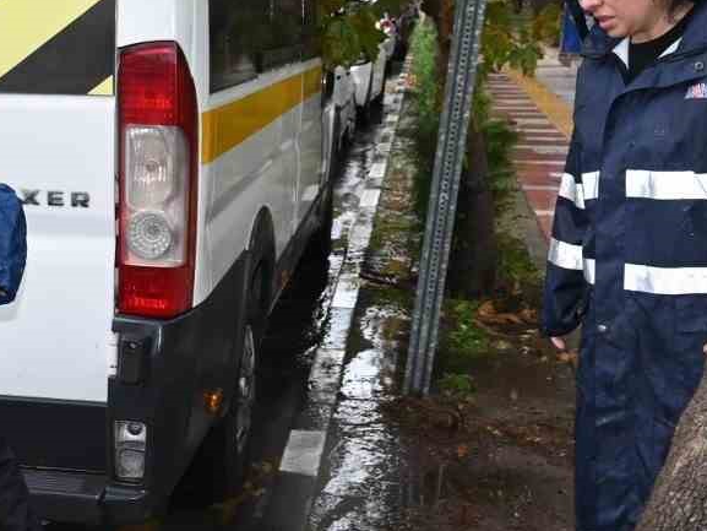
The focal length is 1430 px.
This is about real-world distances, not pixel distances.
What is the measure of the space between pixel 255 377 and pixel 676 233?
2.99 m

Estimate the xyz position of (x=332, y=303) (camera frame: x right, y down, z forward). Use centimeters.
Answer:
(-13, 23, 871)

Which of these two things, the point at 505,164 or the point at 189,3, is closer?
the point at 189,3

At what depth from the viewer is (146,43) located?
3603mm

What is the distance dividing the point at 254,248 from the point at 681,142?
1902 mm

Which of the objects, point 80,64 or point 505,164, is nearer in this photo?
point 80,64

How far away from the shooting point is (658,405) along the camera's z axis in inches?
142

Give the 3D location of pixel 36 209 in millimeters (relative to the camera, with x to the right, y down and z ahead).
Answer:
(-836, -154, 3735)

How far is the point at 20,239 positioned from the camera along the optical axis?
2.79 meters

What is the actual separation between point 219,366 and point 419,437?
1.77m

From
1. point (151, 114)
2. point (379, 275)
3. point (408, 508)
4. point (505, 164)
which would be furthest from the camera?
point (505, 164)

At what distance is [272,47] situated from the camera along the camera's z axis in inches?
210

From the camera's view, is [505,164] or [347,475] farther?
[505,164]

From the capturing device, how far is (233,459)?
17.4ft

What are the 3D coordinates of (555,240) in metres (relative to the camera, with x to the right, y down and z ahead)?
(0.53, -0.06, 4.02)

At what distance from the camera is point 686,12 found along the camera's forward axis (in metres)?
3.54

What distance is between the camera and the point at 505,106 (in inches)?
885

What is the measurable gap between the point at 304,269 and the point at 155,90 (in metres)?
5.68

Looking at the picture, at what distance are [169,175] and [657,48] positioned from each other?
1.19 meters

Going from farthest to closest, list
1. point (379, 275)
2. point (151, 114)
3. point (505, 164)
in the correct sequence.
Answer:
1. point (505, 164)
2. point (379, 275)
3. point (151, 114)

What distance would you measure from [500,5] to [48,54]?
379 centimetres

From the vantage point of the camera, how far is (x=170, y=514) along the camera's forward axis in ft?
17.2

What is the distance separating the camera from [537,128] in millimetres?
19576
